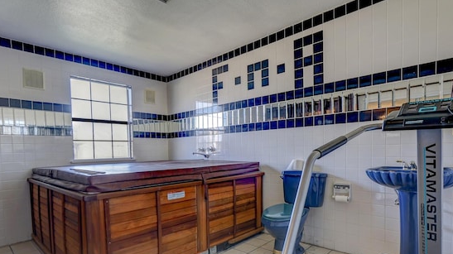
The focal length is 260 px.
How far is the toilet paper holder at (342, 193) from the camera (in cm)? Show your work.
Endpoints: (341, 182), (341, 202)
Real span: about 21.2 cm
Span in the image = 202 - 182 = 20 px
Depth = focal length * real span / span in the image = 260 * 21.2 / 20 = 275.6 cm
